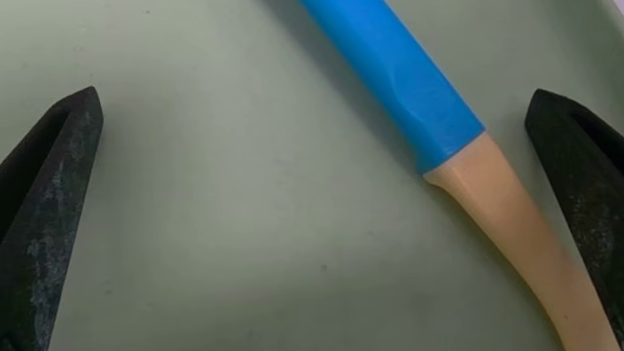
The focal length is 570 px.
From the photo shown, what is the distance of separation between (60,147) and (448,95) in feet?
0.250

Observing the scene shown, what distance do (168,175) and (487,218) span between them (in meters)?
0.069

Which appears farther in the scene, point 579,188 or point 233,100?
point 233,100

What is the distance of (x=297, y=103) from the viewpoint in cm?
13.3

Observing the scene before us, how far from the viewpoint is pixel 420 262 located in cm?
12.7

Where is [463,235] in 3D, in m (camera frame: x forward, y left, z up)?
(0.129, -0.033, -0.013)

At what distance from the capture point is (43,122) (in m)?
0.102

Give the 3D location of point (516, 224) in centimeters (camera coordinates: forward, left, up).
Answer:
(12.1, -4.1, -1.0)

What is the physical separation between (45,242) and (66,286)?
0.128ft

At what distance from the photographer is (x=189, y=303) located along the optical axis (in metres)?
0.123

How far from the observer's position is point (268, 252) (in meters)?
0.126

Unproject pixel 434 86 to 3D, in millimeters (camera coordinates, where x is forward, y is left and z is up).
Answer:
(119, -25, 19)

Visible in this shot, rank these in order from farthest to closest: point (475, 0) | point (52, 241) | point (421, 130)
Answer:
point (475, 0), point (421, 130), point (52, 241)

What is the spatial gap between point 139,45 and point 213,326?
0.067m

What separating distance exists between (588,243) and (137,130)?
0.094 meters

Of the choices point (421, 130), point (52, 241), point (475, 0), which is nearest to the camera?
point (52, 241)

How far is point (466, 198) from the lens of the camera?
0.120 m

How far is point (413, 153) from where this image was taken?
132 mm

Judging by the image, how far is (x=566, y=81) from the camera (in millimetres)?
138

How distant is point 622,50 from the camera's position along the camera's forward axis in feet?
0.440

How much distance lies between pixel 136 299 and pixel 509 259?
0.078 m

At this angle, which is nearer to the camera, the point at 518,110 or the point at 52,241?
the point at 52,241

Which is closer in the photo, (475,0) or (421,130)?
(421,130)
